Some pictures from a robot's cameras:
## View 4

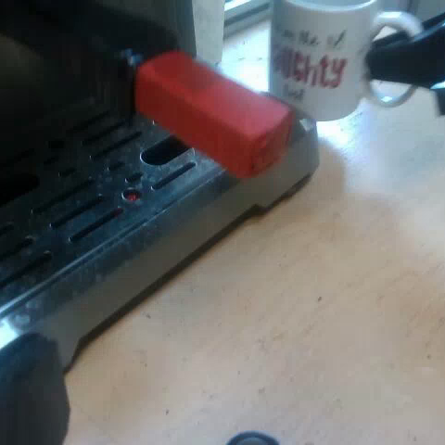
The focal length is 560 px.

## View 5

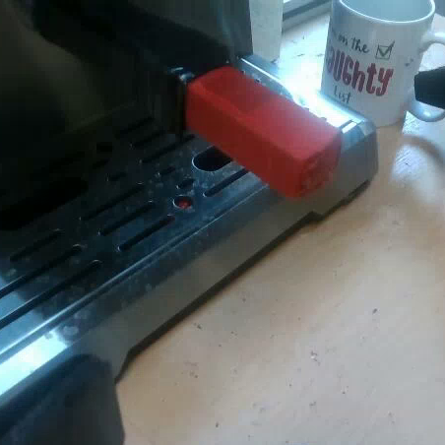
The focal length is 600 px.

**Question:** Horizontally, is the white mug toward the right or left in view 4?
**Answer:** Right

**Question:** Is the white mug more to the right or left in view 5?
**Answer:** Right

